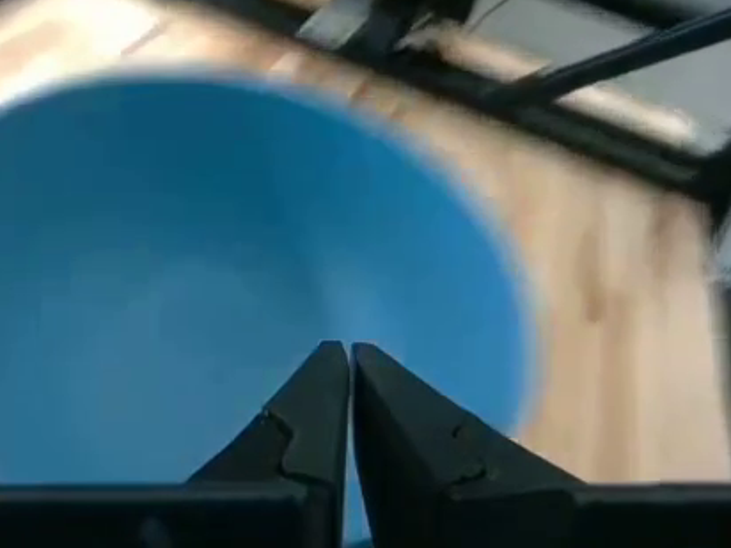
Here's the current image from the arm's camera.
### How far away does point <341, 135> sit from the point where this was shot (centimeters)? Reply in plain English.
From where the picture was taken, point <341, 135> is about 19.3 cm away.

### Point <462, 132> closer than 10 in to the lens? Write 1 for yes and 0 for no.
0

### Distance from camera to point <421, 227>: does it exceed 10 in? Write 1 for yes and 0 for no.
0

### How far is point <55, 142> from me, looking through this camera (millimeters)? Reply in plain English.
In this image, the depth of point <55, 142> is roughly 161 mm.

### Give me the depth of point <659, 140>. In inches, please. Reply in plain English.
Along the camera's viewing axis, point <659, 140> is 25.1 in out.

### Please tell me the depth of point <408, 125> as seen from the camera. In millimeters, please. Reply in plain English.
Point <408, 125> appears at a camera distance of 573 mm.

